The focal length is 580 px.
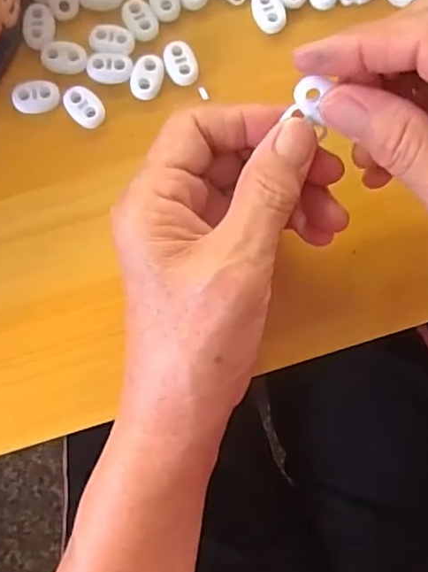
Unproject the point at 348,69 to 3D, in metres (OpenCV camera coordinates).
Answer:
(0.047, -0.075, 0.198)

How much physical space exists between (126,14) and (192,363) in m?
0.18

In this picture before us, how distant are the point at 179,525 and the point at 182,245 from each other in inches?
4.43

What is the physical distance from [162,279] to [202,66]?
13.3cm

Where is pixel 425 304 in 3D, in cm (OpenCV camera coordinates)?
(9.9, 0.8, 27.1)

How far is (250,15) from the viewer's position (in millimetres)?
289

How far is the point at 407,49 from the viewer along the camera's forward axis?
18.4cm

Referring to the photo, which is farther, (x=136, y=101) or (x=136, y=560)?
(x=136, y=101)

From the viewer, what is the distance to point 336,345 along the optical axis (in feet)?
0.89

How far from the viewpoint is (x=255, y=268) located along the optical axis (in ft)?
0.65

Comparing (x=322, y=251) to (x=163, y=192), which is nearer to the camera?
(x=163, y=192)

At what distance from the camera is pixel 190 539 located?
24.7 centimetres

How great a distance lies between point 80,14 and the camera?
0.29 meters

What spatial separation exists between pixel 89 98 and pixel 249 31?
88 millimetres

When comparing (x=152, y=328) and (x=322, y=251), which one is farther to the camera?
(x=322, y=251)

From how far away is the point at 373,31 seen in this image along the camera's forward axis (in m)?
0.19

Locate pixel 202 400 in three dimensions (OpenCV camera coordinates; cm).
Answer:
(-0.4, 4.1, 20.9)

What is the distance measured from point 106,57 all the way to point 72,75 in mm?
20

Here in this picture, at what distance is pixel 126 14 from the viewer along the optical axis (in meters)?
0.28

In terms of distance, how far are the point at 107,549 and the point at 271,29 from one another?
0.810 feet

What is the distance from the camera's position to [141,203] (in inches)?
8.15
